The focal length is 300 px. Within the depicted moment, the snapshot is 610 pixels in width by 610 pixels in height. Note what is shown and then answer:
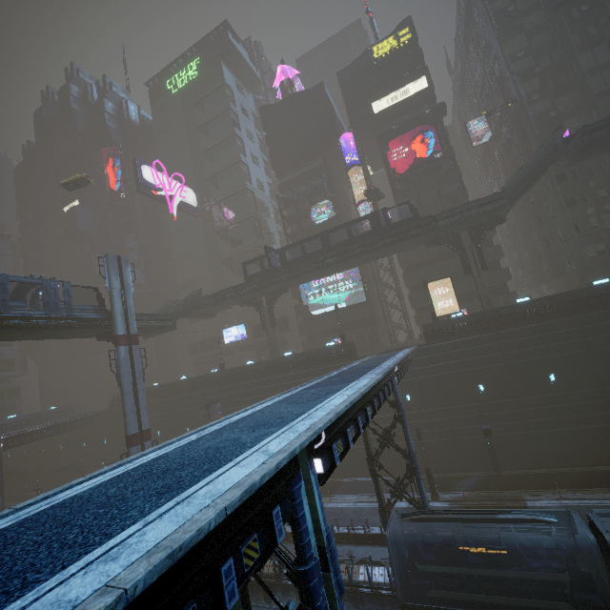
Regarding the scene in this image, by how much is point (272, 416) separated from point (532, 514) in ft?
41.2

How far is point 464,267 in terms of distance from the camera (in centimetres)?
3266

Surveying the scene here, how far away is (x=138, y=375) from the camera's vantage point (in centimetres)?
2902

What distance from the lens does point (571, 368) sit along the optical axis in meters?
25.7

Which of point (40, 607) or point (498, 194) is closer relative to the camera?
point (40, 607)

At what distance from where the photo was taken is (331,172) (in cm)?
5044

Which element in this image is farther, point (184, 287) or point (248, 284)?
point (184, 287)

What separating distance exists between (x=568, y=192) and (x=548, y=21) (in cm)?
2212

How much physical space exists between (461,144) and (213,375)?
7605cm

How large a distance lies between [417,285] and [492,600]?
34.2 metres

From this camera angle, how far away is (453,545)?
44.0ft

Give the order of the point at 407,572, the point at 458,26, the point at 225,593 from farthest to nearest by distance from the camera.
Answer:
the point at 458,26 → the point at 407,572 → the point at 225,593

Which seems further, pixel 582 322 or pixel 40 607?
pixel 582 322

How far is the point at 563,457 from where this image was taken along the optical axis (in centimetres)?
2553

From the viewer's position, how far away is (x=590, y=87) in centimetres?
3406

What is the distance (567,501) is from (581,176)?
33030mm

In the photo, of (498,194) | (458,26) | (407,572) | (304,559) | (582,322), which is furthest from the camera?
(458,26)

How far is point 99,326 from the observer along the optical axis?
2856cm

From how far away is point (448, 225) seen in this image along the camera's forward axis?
31.0 metres

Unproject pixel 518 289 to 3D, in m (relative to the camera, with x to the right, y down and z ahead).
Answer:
(38.85, -2.87, 55.62)

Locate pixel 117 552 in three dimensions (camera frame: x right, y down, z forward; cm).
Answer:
(-193, 255, 315)

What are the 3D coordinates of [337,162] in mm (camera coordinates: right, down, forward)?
(5923, -25666, 54938)

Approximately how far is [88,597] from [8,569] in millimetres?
1613
